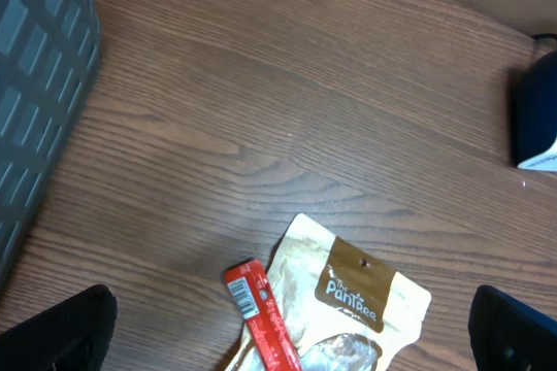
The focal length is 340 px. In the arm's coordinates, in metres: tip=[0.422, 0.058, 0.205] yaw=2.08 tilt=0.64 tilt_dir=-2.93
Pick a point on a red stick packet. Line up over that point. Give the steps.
Red stick packet: at (246, 277)
Where the gripper would land: (234, 259)
Error right in the picture ≈ 0.009 m
Error up in the picture ≈ -0.014 m
Picture right, in the arm's axes = (cos(yaw), sin(yaw)) = (cos(2.08), sin(2.08)) = (-0.487, 0.873)
Picture up, in the arm's axes = (-sin(yaw), cos(yaw)) = (-0.873, -0.487)
Move = error right · picture right + error up · picture up = 0.009 · (-0.487, 0.873) + (-0.014) · (-0.873, -0.487) = (0.008, 0.015) m
Goal = tip + move = (0.422, 0.058) + (0.008, 0.015) = (0.430, 0.073) m
Length of the move = √(0.008² + 0.015²) = 0.017 m
Lined up before the move (within 0.02 m)? 0.017 < 0.02, so yes
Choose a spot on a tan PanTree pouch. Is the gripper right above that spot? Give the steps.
Tan PanTree pouch: at (353, 307)
Where the gripper would land: (234, 259)
Error right in the picture ≈ 0.099 m
Error up in the picture ≈ -0.039 m
Picture right, in the arm's axes = (cos(yaw), sin(yaw)) = (cos(2.08), sin(2.08)) = (-0.487, 0.873)
Picture up, in the arm's axes = (-sin(yaw), cos(yaw)) = (-0.873, -0.487)
Move = error right · picture right + error up · picture up = 0.099 · (-0.487, 0.873) + (-0.039) · (-0.873, -0.487) = (-0.014, 0.105) m
Goal = tip + move = (0.422, 0.058) + (-0.014, 0.105) = (0.408, 0.163) m
Length of the move = √((-0.014)² + 0.105²) = 0.106 m
Lined up (within 0.02 m)? 0.106 ≥ 0.02, so no
